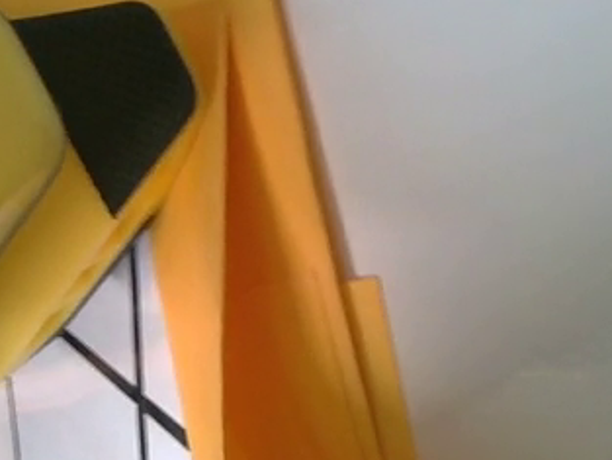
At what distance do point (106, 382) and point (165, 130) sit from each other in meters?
0.084

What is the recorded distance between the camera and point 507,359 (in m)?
0.075

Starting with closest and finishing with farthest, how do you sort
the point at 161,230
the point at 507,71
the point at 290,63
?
the point at 507,71
the point at 290,63
the point at 161,230

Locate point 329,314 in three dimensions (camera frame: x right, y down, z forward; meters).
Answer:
(0.003, 0.010, 0.094)

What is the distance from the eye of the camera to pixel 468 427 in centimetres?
8.0

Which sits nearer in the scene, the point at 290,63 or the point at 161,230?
the point at 290,63

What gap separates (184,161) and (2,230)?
49mm

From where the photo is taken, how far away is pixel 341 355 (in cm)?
9.3

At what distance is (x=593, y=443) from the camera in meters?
0.069

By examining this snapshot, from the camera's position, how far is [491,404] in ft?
0.255

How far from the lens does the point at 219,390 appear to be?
11.4cm

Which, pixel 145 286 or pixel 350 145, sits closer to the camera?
pixel 350 145

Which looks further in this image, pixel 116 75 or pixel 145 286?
pixel 145 286

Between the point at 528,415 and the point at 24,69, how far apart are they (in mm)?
55

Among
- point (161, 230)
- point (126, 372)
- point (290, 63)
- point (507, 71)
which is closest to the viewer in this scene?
point (507, 71)

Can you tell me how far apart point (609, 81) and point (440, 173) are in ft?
0.065

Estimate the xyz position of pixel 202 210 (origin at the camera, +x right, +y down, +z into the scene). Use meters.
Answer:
(-0.015, -0.003, 0.108)

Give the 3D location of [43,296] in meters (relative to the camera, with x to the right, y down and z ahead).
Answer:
(-0.039, 0.010, 0.111)

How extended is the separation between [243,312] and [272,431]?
0.017 metres

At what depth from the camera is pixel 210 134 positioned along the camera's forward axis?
0.340 feet

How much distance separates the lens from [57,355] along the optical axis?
19.0 centimetres

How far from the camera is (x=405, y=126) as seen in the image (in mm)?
82
